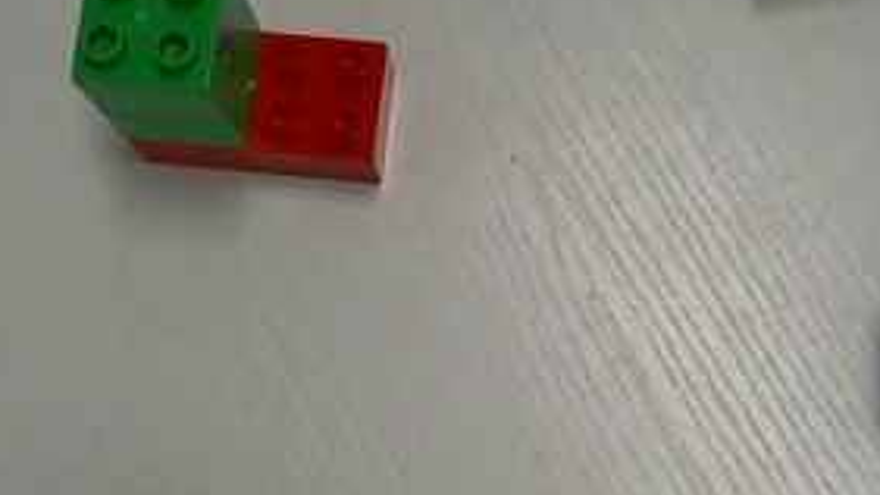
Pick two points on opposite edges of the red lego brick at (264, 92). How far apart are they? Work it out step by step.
Real span ~ 3.5 cm
Opposite edges: (257, 169), (270, 32)
Span in the image = sqrt((270 - 257)**2 + (169 - 32)**2) = 138 px
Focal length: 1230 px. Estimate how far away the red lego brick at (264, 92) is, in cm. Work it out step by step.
Distance = focal length * real span / span in the image = 1230 * 3.5 / 138 = 31.2 cm
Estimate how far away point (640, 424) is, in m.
0.315
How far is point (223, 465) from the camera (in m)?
0.317
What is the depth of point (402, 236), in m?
0.323
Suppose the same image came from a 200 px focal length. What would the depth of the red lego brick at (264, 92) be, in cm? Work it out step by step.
Distance = focal length * real span / span in the image = 200 * 3.5 / 138 = 5.1 cm
